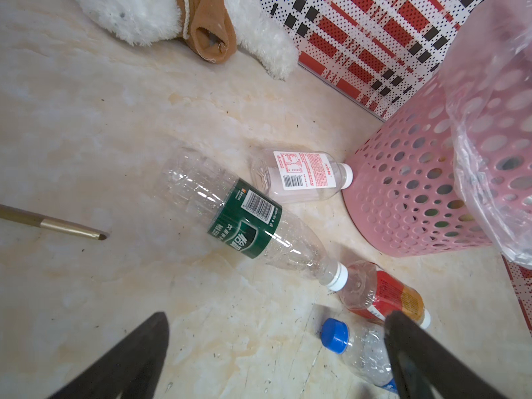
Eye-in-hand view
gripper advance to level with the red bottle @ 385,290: 12.9 centimetres
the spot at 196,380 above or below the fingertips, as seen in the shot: below
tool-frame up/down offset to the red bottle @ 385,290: down 12.6 centimetres
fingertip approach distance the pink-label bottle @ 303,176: 20.6 centimetres
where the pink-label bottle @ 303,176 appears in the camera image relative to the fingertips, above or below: above
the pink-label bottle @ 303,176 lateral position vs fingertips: right 3.5 centimetres
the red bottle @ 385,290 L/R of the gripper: right
